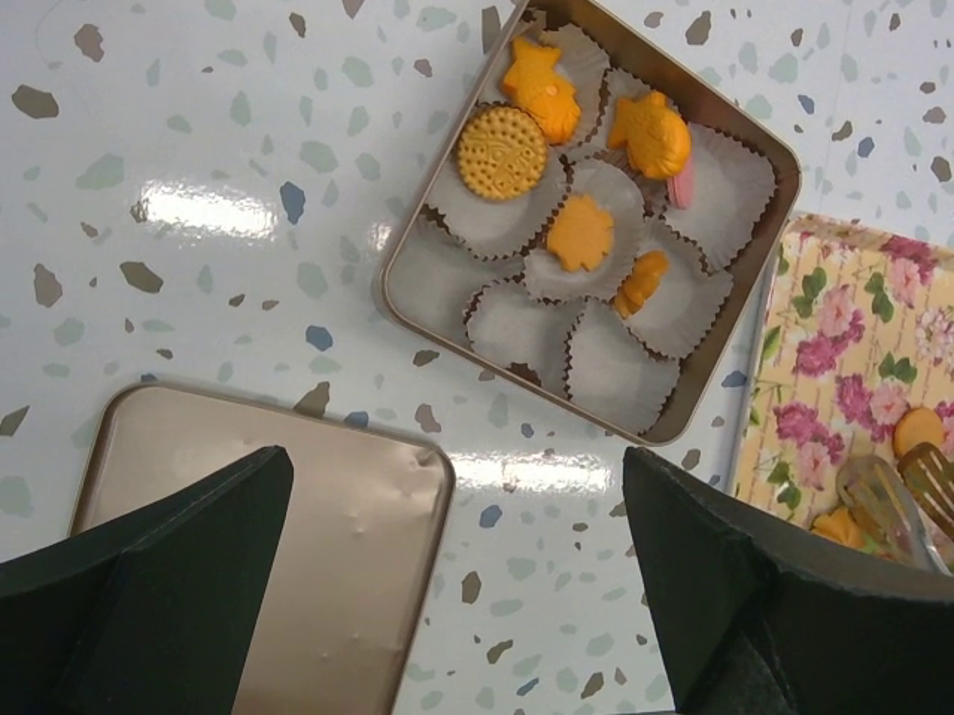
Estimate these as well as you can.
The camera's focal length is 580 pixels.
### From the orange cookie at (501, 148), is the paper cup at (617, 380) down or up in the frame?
down

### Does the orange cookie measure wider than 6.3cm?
no

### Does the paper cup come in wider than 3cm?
yes

